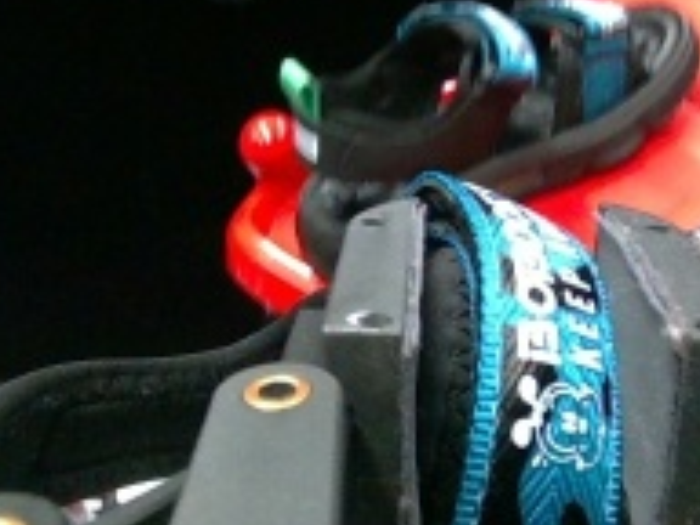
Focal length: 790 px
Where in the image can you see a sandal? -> column 515, row 373
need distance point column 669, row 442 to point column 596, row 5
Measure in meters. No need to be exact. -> 0.28
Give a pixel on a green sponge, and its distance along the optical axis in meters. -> not in this picture
